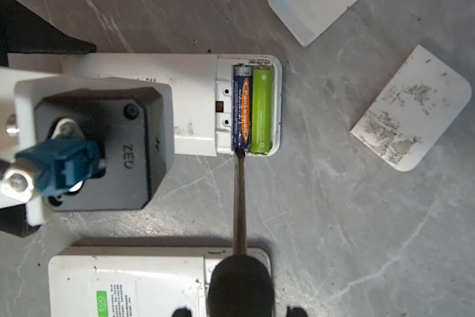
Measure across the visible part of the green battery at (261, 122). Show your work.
Actual size ≈ 4.4 cm
Edge pixels: (260, 154), (263, 68)
Apparent size = √((263 − 260)² + (154 − 68)²) = 86 px
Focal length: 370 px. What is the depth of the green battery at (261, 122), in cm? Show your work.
Depth = focal length × actual size / apparent size = 370 × 4.4 / 86 = 18.9 cm
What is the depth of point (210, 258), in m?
0.209
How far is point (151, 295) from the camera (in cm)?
21.3
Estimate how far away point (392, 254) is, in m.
0.202
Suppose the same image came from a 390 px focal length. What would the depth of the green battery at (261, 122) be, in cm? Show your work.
Depth = focal length × actual size / apparent size = 390 × 4.4 / 86 = 20.0 cm
